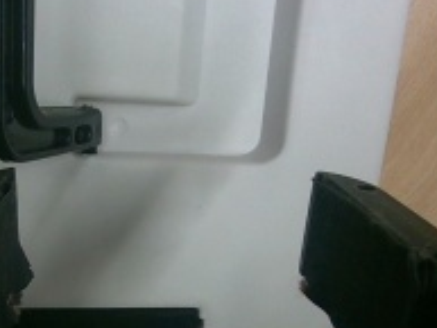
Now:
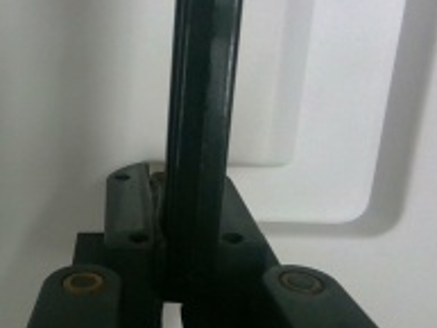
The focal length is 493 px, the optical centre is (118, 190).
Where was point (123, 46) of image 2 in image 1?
out of view
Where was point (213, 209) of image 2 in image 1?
on the gripper
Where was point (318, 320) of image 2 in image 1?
on the gripper
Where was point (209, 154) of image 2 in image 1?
on the gripper
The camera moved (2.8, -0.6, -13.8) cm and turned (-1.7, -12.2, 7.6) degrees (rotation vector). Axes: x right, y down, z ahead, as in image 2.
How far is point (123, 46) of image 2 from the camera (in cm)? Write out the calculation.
In image 1: out of view, so can't triangulate
Depth by eye: about 16.5 cm
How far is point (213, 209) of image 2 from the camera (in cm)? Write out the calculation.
In image 1: it moves with the camera, so can't triangulate
Depth by eye: about 7.9 cm
